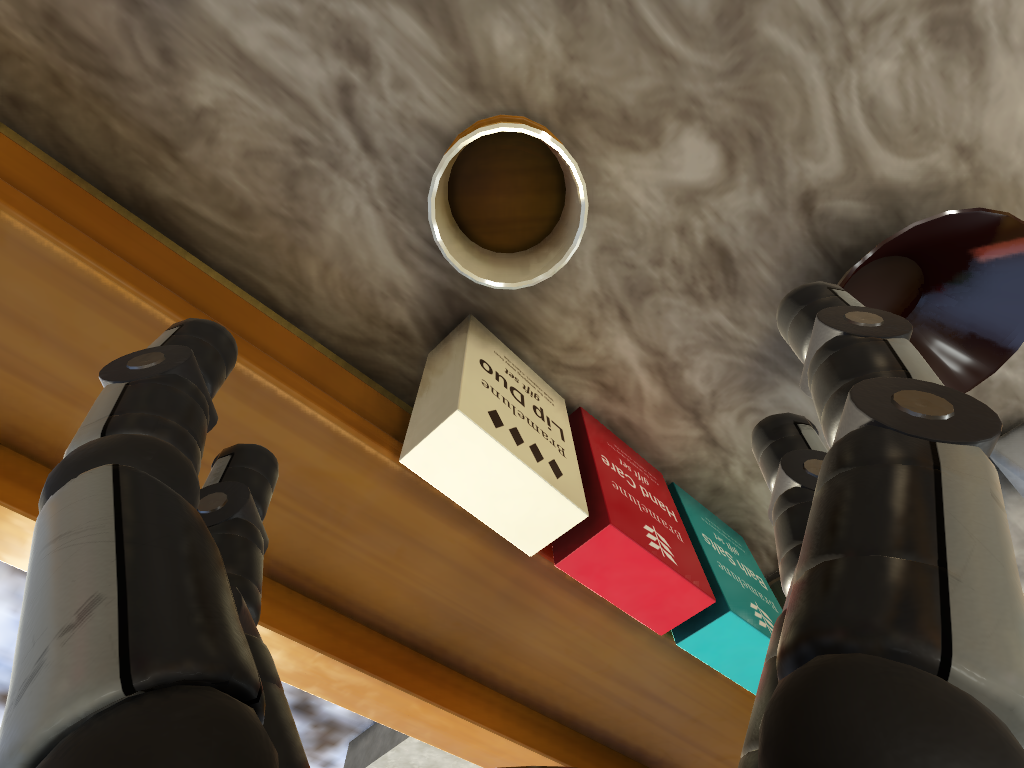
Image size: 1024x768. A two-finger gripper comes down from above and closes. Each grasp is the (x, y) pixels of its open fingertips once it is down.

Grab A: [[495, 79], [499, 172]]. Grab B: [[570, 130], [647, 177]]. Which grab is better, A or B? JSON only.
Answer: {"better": "A", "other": "finger_hits_object"}

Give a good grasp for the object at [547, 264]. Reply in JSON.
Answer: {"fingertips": [[436, 255], [567, 267]]}

